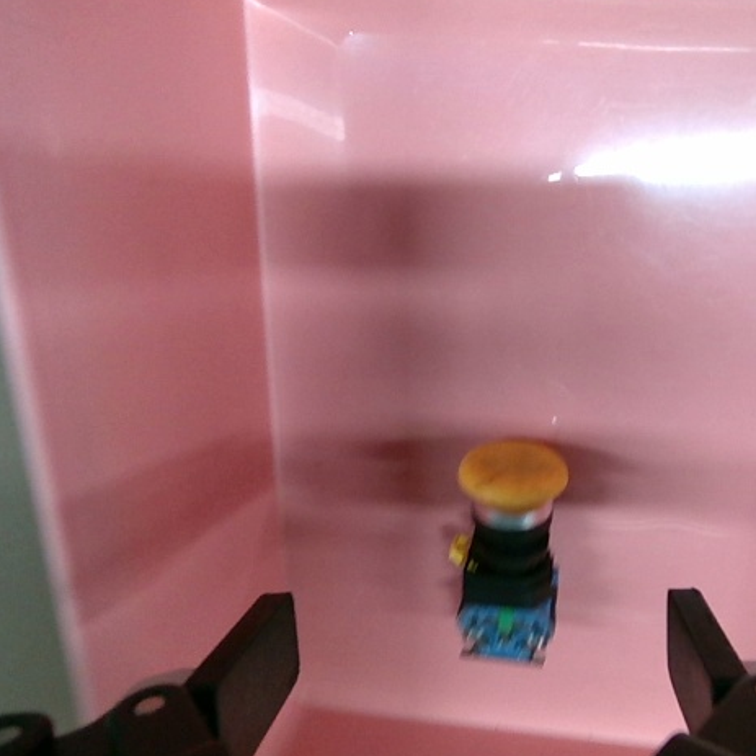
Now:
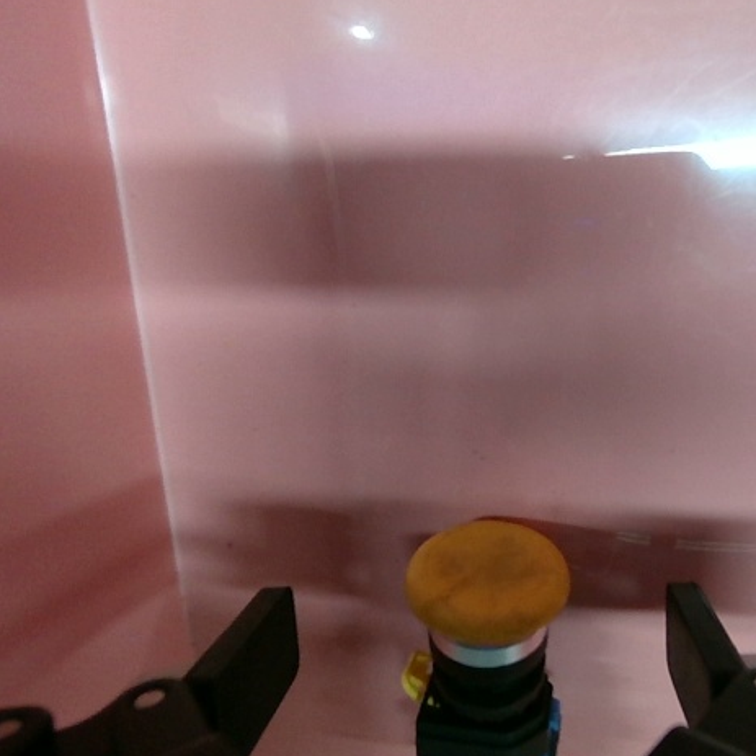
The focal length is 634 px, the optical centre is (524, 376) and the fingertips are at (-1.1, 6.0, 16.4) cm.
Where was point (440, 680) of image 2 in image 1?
[479, 544]
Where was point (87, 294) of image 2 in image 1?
[230, 279]
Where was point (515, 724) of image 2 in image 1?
[529, 574]
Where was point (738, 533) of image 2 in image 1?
[680, 449]
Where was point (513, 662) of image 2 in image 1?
[530, 528]
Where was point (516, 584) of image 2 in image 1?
[534, 473]
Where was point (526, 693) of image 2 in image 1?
[538, 552]
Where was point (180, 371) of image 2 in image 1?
[291, 338]
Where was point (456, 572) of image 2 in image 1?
[493, 466]
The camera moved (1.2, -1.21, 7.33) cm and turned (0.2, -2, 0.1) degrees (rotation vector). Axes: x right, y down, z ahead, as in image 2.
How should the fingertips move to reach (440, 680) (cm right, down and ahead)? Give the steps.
In image 1: (479, 544)
Lens distortion: small
With the camera's turn undone = (479, 544) rotated by (-0.2, 2, -0.1) degrees = (501, 546)
Disparity in y = 546 - 680 = -134 px
Pixels from centre = 546 - 376 = 170 px
Depth = (focal length * move down - pixels from centre * move ahead) / disparity = (634 * (-1.21) - 170 * 7.33) / (-134) = (-767.14 - 1246.1) / (-134) = -2013.24 / (-134) = 15.0 cm
Right of the camera = (x - centre x) * depth / focal length = (440 - 524) * 15.0 / 634 = -2.0 cm
Down from the camera = (y - centre y) * depth / focal length = (680 - 376) * 15.0 / 634 = 7.2 cm
Offset = (right, down, depth) - fingertips = (-2.0, 7.2, 15.0) - (-1.1, 6.0, 16.4) = (-0.9, 1.2, -1.4) cm
Between the fingers? maybe
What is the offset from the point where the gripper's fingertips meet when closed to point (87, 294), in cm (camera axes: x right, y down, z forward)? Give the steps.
In image 1: (230, 279)
Lens distortion: small
With the camera's turn undone = (230, 279) rotated by (-0.2, 2, -0.1) degrees = (256, 283)
Disparity in x = 256 - 87 = 169 px
Pixels from centre = 256 - 524 = -268 px
Depth = (focal length * move right - pixels from centre * move ahead) / disparity = (634 * 1.2 - (-268) * 7.33) / 169 = (760.8 - (-1964.44)) / 169 = 2725.24 / 169 = 16.1 cm
Right of the camera: about -11.3 cm
Down from the camera: about -2.1 cm
Offset = (right, down, depth) - fingertips = (-11.3, -2.1, 16.1) - (-1.1, 6.0, 16.4) = (-10.2, -8.1, -0.3) cm
Between the fingers? no
